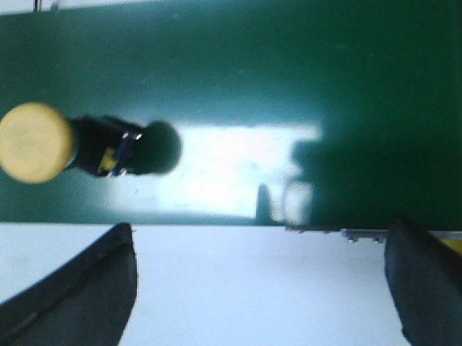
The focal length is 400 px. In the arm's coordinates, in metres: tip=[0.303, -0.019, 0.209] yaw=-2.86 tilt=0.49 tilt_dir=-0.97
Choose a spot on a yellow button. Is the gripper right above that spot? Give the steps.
Yellow button: pixel (37, 134)
Going straight down, the gripper lands at: (301, 215)
Error right in the picture ≈ -0.111 m
Error up in the picture ≈ 0.045 m
Picture right, in the arm's axes = (cos(yaw), sin(yaw)) = (cos(-2.86), sin(-2.86)) = (-0.961, -0.278)
Picture up, in the arm's axes = (-sin(yaw), cos(yaw)) = (0.278, -0.961)
Move = error right * picture right + error up * picture up = -0.111 * (-0.961, -0.278) + 0.045 * (0.278, -0.961) = (0.119, -0.012) m
Goal = tip + move = (0.303, -0.019) + (0.119, -0.012) = (0.422, -0.031) m
Length of the move = sqrt(0.119^2 + (-0.012)^2) = 0.120 m
Lined up (within 0.02 m)? 0.120 >= 0.02, so no
